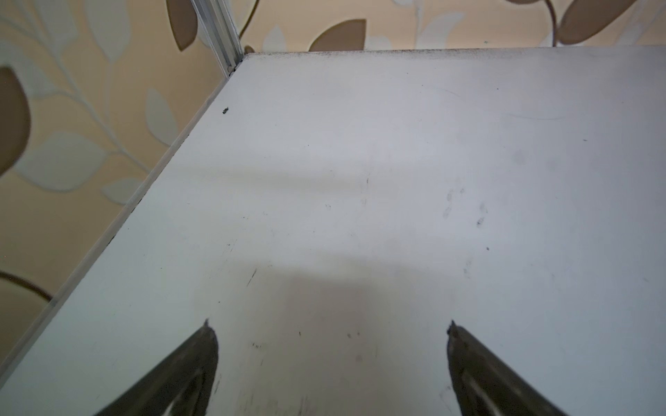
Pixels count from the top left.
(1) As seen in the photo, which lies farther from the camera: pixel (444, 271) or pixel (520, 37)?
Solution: Pixel (520, 37) is farther.
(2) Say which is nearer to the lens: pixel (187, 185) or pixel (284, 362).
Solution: It's pixel (284, 362).
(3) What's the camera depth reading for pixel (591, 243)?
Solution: Looks like 16.6 cm.
